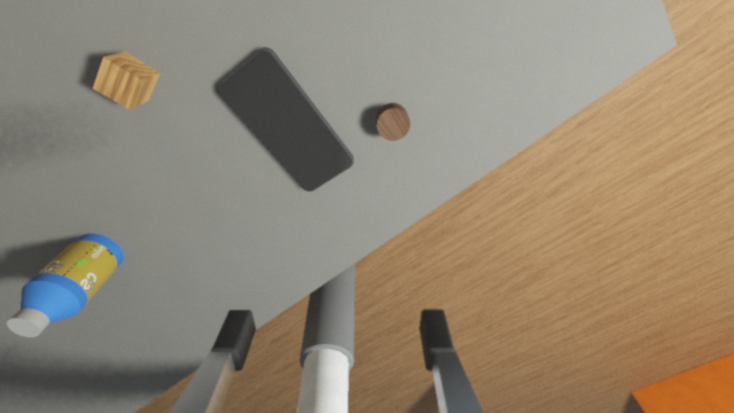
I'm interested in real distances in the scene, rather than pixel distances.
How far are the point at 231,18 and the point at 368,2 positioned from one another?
0.129 meters

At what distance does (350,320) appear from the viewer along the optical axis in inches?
24.30

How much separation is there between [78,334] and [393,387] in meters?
1.586

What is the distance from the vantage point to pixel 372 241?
1.526 feet

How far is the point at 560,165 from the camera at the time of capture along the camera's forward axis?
1.153m

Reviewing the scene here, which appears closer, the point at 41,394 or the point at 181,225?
the point at 181,225

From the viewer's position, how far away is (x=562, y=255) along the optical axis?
136.0cm

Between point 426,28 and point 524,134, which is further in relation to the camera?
point 524,134

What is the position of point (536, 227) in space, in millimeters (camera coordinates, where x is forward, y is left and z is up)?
(1286, -629, -79)

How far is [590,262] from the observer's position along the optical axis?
138.3cm

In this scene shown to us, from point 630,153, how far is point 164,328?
53.97 inches

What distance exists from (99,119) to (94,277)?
18.8 centimetres

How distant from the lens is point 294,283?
1.651ft

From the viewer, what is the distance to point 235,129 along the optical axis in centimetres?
37.9

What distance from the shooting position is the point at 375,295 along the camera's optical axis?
1.455 metres

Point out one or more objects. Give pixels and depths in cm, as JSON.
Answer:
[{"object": "phone", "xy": [284, 119], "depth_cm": 36.7}, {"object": "block", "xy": [125, 79], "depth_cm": 31.8}, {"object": "cylinder", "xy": [392, 122], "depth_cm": 35.7}, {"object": "bottle", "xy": [65, 283], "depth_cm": 38.4}]

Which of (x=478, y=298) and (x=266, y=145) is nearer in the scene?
(x=266, y=145)

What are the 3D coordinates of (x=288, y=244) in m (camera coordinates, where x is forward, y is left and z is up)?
(0.465, 0.106, -0.052)
